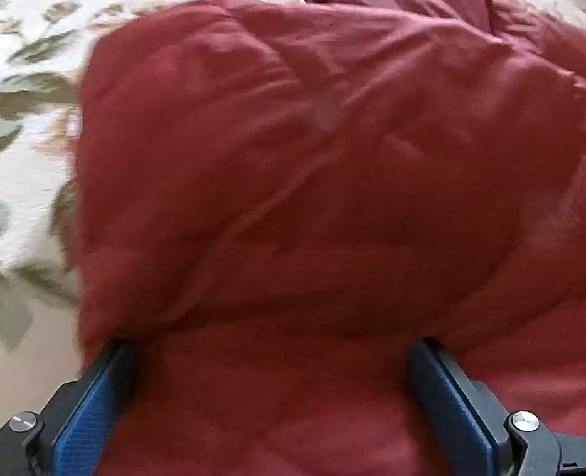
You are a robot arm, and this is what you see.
How much distance separates the camera from the point at (194, 174)?
around 9.9 cm

From where the camera stands, is the point at (123, 56) or the point at (441, 10) closer?
the point at (123, 56)

Looking at this photo, what's the depth of the point at (15, 358)?
around 12.7 cm

the camera and the point at (555, 475) less than 10 cm apart?
yep

